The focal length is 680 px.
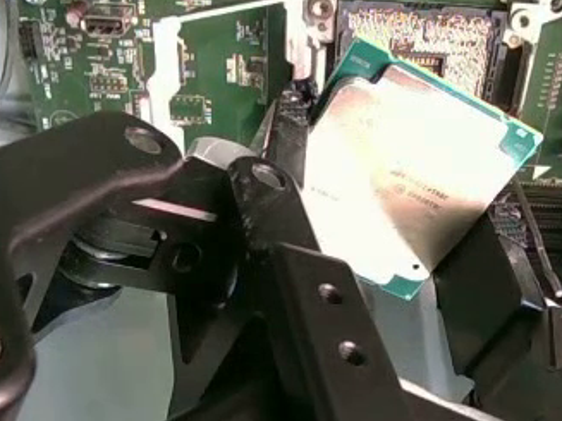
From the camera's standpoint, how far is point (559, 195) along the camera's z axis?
0.885 feet

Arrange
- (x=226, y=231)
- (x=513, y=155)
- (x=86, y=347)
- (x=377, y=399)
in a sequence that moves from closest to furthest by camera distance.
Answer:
1. (x=377, y=399)
2. (x=226, y=231)
3. (x=513, y=155)
4. (x=86, y=347)

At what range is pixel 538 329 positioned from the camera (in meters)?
0.115

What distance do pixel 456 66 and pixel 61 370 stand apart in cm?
17.9

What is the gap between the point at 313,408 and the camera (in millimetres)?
71

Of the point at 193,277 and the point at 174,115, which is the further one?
the point at 174,115

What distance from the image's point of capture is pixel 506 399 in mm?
109

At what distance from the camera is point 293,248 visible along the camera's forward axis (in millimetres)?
97

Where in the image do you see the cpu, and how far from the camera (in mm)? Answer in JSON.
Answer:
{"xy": [420, 169], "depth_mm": 142}

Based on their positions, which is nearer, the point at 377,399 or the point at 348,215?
the point at 377,399

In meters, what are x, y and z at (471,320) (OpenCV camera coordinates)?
(0.038, 0.022, 0.133)

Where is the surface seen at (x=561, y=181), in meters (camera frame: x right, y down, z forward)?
(0.113, -0.012, 0.267)

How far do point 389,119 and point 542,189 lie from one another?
15.6cm

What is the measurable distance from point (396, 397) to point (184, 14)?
0.197 metres

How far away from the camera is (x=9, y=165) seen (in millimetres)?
94

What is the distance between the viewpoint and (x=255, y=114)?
0.263 meters

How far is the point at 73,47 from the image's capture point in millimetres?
256

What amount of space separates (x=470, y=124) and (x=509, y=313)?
0.131 feet
